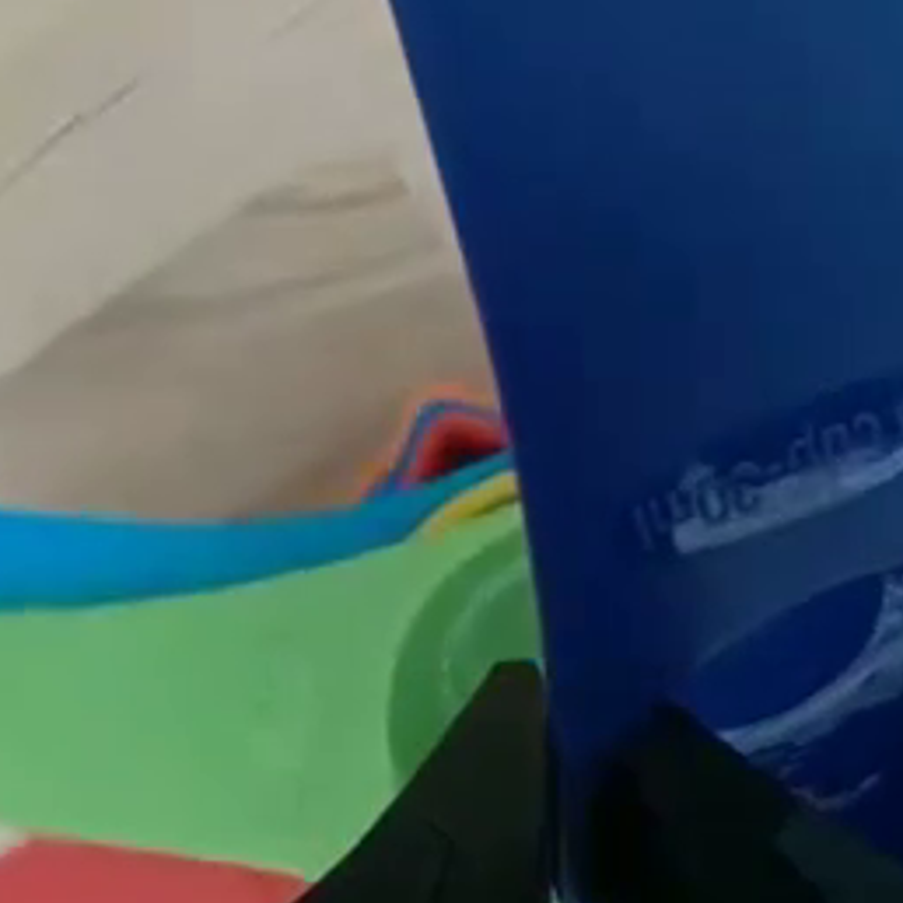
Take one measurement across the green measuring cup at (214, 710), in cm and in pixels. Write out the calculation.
Actual size ~ 3.7 cm
Edges: (194, 597), (241, 862)
Apparent size = sqrt((241 - 194)**2 + (862 - 597)**2) = 269 px
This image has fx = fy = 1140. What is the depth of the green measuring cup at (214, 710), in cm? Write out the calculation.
Depth = focal length * actual size / apparent size = 1140 * 3.7 / 269 = 15.7 cm
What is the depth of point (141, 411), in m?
0.213
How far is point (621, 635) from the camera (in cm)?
8.7
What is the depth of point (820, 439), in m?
0.086
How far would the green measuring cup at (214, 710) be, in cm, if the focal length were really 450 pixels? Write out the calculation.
Depth = focal length * actual size / apparent size = 450 * 3.7 / 269 = 6.2 cm
